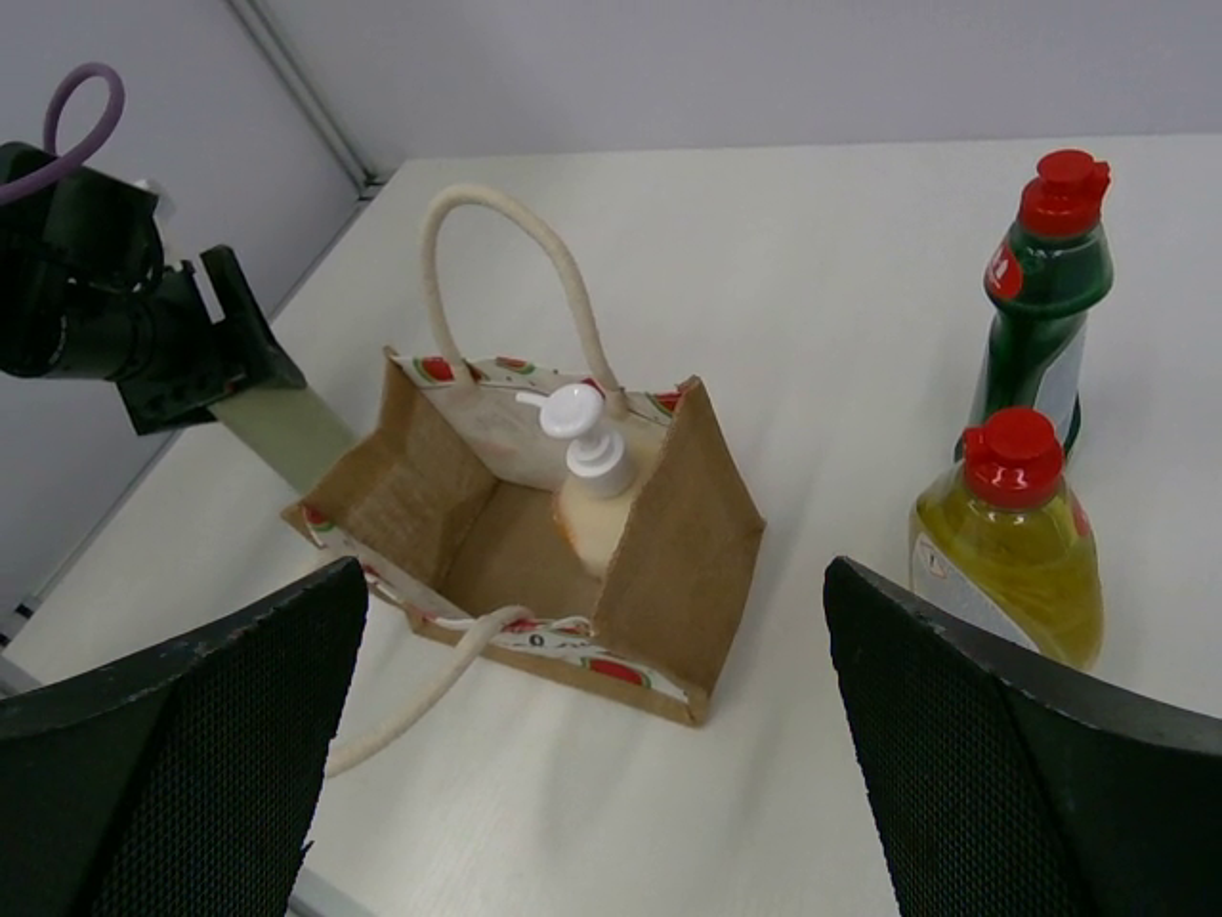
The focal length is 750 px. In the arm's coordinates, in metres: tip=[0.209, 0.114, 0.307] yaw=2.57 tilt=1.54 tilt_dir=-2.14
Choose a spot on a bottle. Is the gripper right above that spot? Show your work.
Bottle: at (1051, 268)
Where the gripper would land: (793, 855)
Gap right in the picture ~ 0.160 m
Gap up in the picture ~ 0.180 m
Picture right, in the arm's axes = (cos(yaw), sin(yaw)) = (cos(2.57), sin(2.57)) = (-0.841, 0.541)
Picture up, in the arm's axes = (-sin(yaw), cos(yaw)) = (-0.541, -0.841)
Move = gap right * picture right + gap up * picture up = 0.160 * (-0.841, 0.541) + 0.180 * (-0.541, -0.841) = (-0.232, -0.065) m
Target = tip + move = (0.209, 0.114) + (-0.232, -0.065) = (-0.023, 0.049) m
Distance to move = sqrt((-0.232)**2 + (-0.065)**2) = 0.241 m
Lined up (within 0.02 m)? 0.241 >= 0.02, so no
